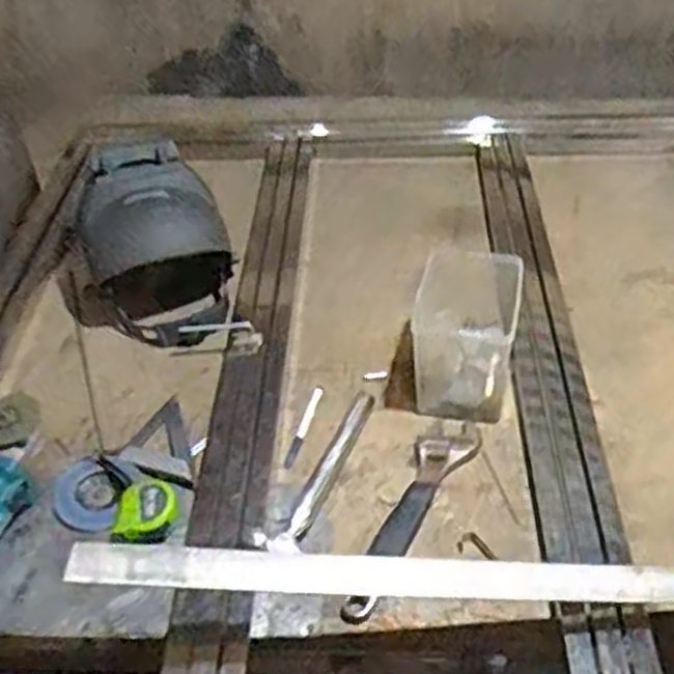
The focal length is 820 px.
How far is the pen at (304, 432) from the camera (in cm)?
102.2
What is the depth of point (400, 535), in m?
0.915
